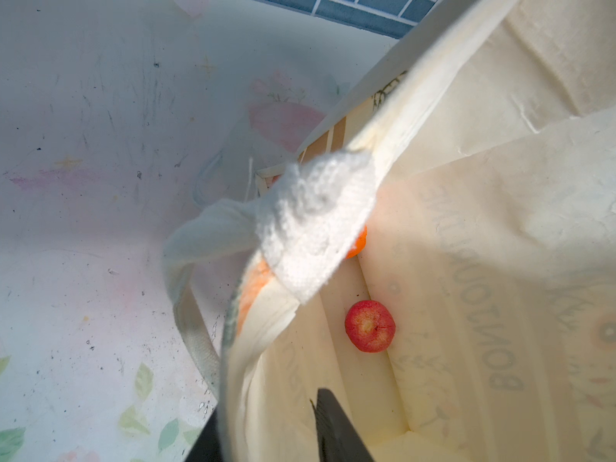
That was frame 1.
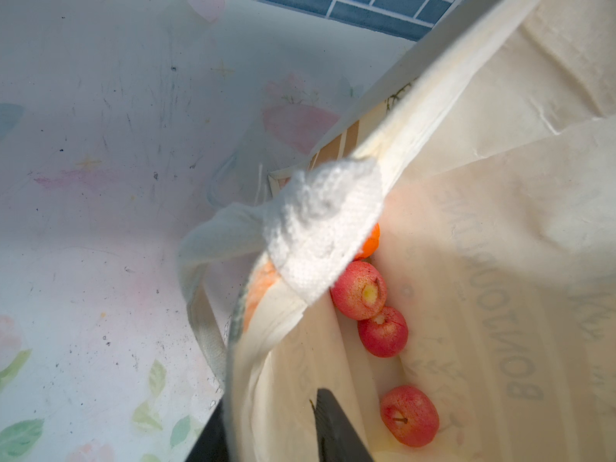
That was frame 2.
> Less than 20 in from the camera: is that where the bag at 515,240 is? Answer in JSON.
{"estimate": true}
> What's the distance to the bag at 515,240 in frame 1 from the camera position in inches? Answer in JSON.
{"estimate_in": 8.6}
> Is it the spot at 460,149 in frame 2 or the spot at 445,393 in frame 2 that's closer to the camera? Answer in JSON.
{"estimate": "spot at 460,149 in frame 2"}
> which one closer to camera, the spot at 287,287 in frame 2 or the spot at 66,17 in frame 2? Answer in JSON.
{"estimate": "spot at 287,287 in frame 2"}
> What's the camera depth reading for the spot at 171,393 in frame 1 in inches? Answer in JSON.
{"estimate_in": 9.4}
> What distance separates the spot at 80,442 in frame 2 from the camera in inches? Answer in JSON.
{"estimate_in": 8.0}
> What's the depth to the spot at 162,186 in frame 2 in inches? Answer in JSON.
{"estimate_in": 10.9}
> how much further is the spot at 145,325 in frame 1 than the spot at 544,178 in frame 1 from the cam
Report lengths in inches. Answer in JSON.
{"estimate_in": 2.1}
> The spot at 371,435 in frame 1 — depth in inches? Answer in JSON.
{"estimate_in": 11.5}
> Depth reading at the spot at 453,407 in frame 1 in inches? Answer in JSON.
{"estimate_in": 10.3}
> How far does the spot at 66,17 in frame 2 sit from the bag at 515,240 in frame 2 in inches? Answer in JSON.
{"estimate_in": 19.2}
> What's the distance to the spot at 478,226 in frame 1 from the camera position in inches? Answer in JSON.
{"estimate_in": 9.2}
